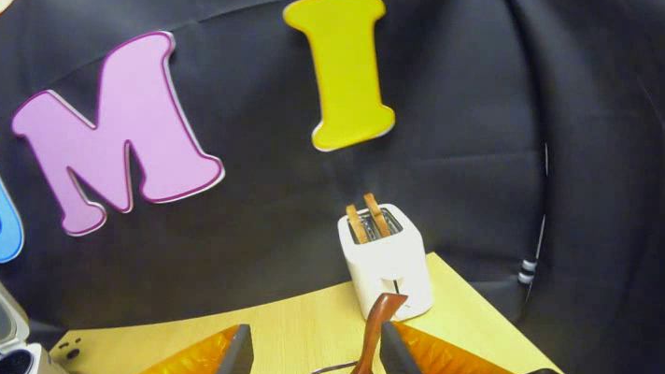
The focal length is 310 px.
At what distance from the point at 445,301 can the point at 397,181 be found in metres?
0.279

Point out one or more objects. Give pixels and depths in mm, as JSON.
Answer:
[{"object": "wooden spoon", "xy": [362, 365], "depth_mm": 258}, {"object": "toaster", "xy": [389, 262], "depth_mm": 419}]

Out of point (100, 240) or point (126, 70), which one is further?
point (100, 240)

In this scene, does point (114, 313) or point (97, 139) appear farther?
point (114, 313)

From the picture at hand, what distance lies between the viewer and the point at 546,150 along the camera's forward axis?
50.0 cm

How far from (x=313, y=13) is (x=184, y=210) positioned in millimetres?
433

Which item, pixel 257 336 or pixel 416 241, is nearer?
pixel 416 241

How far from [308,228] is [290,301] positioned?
0.662 feet

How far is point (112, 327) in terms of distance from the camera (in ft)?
1.879

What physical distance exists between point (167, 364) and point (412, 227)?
425 mm

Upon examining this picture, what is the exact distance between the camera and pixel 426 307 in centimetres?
44.7

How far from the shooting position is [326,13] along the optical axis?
0.400 meters

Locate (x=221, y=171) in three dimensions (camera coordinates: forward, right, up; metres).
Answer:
(0.459, -0.178, 0.030)

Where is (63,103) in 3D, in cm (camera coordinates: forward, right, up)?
(32.6, -44.1, 16.9)

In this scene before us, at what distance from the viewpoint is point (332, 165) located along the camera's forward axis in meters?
0.537

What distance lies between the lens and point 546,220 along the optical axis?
520mm

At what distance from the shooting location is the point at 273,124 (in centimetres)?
46.5

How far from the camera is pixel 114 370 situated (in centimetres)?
41.1
